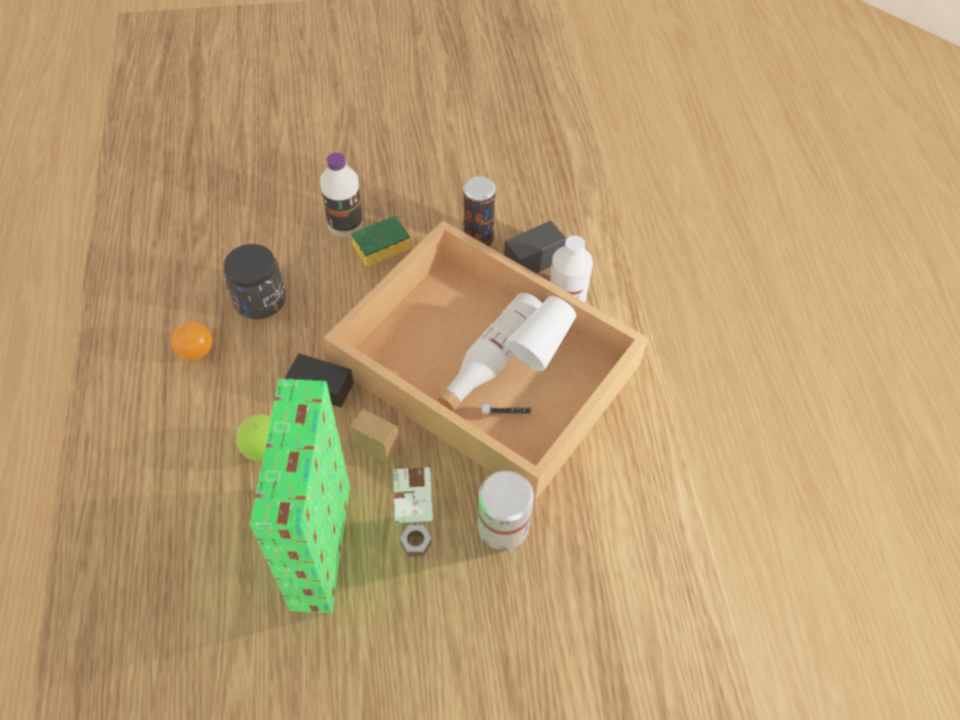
lens-to-box near (302, 496) distance - 3.4 ft.
distance between the surface at (686, 424) and the box near (302, 496) - 5.3 ft.
camera range to the surface at (362, 362) - 4.6 ft.
sensor-to-bolt near (503, 410) distance - 4.7 ft.
straight-line distance the cup near (541, 333) to the bolt near (503, 410) - 0.4 ft.
